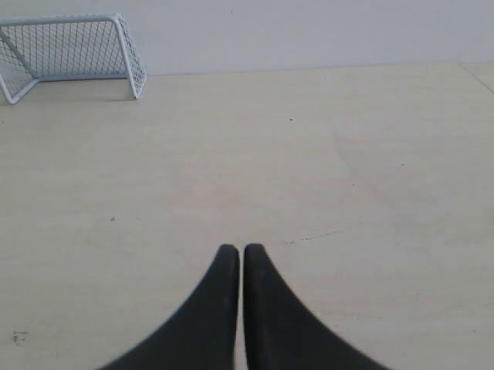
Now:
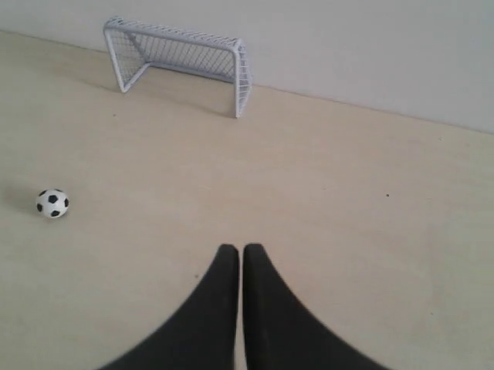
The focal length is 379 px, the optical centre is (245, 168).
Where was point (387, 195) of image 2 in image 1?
[290, 119]
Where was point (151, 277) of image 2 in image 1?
[61, 230]
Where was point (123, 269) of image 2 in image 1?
[26, 231]
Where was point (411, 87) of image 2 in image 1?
[287, 38]
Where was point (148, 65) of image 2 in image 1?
[37, 81]
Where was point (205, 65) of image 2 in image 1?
[96, 66]
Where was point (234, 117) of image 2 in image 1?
[132, 99]
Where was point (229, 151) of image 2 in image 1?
[133, 122]
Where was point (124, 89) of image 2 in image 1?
[12, 100]
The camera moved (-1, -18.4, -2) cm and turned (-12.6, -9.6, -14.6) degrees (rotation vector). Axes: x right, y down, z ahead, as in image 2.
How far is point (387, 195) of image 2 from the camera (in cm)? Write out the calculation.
Match in image 1: (290, 119)
Lens distortion: small
Without the rotation = (290, 119) rotated by (12.6, 9.6, 14.6) degrees = (383, 50)
Parallax in y = 50 − 195 = -145 px
Pixels from centre = 50 − 168 = -118 px
Depth = (focal length × move down − pixels from centre × move ahead) ÷ parallax = (379 × (-18.4) − (-118) × (-2)) ÷ (-145) = (-6973.6 − 236) ÷ (-145) = -7209.6 ÷ (-145) = 49.7 cm
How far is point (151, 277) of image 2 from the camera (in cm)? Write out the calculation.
Match in image 1: (61, 230)
Lens distortion: small
Without the rotation = (61, 230) rotated by (12.6, 9.6, 14.6) degrees = (135, 108)
Parallax in y = 108 − 277 = -169 px
Pixels from centre = 108 − 168 = -60 px
Depth = (focal length × move down − pixels from centre × move ahead) ÷ parallax = (379 × (-18.4) − (-60) × (-2)) ÷ (-169) = (-6973.6 − 120) ÷ (-169) = -7093.6 ÷ (-169) = 42.0 cm
